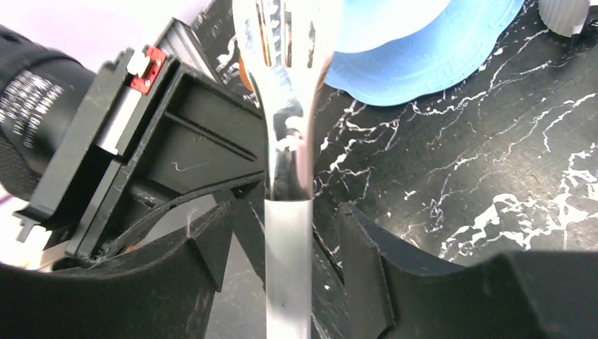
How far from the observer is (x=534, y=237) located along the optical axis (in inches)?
11.99

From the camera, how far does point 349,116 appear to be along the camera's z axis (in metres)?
0.418

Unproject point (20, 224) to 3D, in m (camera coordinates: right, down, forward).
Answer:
(-0.109, 0.020, 0.118)

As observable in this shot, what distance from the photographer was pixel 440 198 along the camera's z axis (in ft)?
1.156

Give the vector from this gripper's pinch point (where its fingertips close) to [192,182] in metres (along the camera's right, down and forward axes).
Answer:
(-0.046, -0.013, 0.004)

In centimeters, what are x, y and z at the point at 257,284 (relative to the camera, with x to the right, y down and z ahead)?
(-6.5, 17.3, 47.5)

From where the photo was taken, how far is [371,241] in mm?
92

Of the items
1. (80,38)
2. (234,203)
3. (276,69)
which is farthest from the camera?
(80,38)

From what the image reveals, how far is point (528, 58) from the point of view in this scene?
0.319m

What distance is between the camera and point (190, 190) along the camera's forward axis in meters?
0.153

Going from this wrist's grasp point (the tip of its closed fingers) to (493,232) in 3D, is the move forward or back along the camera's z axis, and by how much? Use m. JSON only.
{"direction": "forward", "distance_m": 0.174}

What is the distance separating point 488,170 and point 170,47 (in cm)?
62.9

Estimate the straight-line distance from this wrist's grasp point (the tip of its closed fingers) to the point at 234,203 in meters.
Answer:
0.379

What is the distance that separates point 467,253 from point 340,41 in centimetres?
26.3

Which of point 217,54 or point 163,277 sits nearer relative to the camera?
point 163,277

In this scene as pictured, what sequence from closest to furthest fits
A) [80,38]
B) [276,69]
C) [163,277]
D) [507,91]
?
[163,277], [276,69], [507,91], [80,38]

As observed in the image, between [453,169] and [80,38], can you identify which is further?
[80,38]

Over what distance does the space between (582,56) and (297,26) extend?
1.097ft

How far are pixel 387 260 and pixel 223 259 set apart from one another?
78 millimetres

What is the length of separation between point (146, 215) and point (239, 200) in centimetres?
36.8

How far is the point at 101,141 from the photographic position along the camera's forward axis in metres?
0.128

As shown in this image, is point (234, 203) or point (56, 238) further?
point (234, 203)

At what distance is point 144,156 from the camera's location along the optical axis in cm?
13.8

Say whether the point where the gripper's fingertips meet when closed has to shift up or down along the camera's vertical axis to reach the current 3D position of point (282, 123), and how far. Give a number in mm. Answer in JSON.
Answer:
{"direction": "up", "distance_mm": 38}

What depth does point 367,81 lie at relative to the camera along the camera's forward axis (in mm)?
399

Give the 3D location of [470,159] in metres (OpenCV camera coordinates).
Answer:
(0.191, -0.015, 0.340)

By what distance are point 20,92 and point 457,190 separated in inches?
14.59
